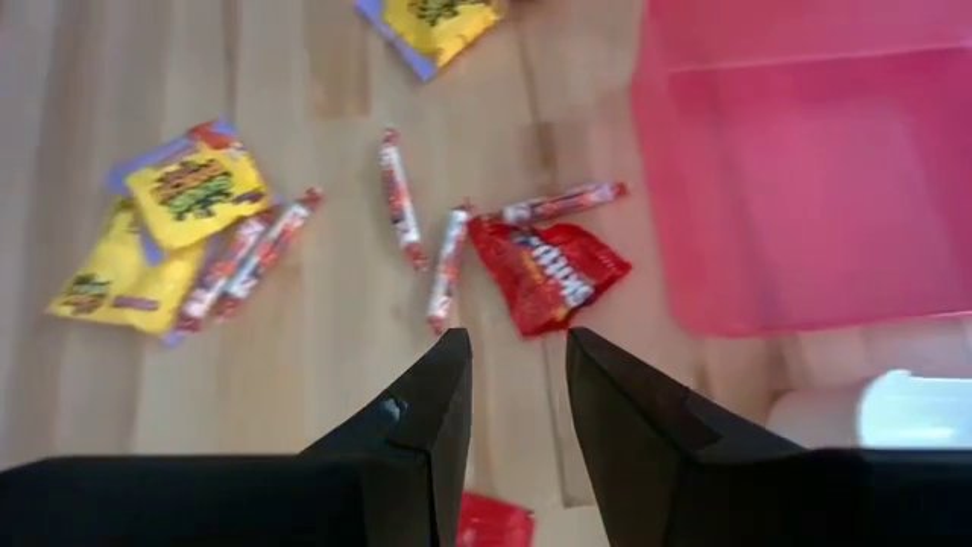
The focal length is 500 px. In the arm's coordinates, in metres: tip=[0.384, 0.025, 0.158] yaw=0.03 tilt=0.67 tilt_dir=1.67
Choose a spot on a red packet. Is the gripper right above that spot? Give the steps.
Red packet: pixel (550, 272)
Where the gripper would land: (521, 399)
Error right in the image: about 0.016 m
Error up in the image: about 0.064 m
Image right, in the arm's axes = (cos(yaw), sin(yaw)) = (cos(0.03), sin(0.03)) = (1.000, 0.030)
Image up, in the arm's axes = (-sin(yaw), cos(yaw)) = (-0.030, 1.000)
Move = error right * image right + error up * image up = 0.016 * (1.000, 0.030) + 0.064 * (-0.030, 1.000) = (0.014, 0.064) m
Target = tip + move = (0.384, 0.025) + (0.014, 0.064) = (0.398, 0.089) m
Distance to move = sqrt(0.014^2 + 0.064^2) = 0.066 m
Lined up (within 0.02 m)? 0.066 >= 0.02, so no
